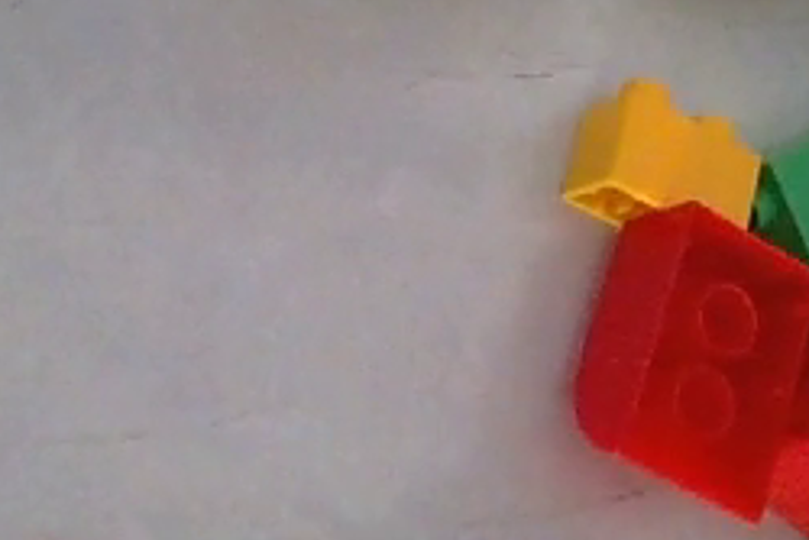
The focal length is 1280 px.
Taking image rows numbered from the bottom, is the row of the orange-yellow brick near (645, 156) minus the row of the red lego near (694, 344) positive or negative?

positive

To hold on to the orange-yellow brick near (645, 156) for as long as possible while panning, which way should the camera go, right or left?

right

